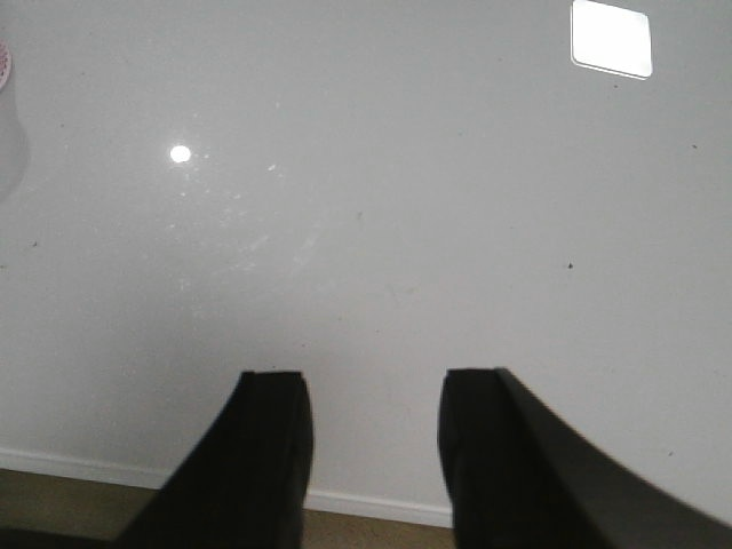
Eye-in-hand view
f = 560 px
Question: What depth would a depth sensor at the camera report for the spot at (x=254, y=122) (inches)?
Answer: 15.7

Question: Camera-to-spot at (x=185, y=174) range (inches)?
Answer: 14.8

Question: Looking at this photo, what's the depth of the spot at (x=605, y=168) (inches)?
Answer: 16.9

Question: What distance is the spot at (x=701, y=381) from the camera at (inches)?
Answer: 14.8

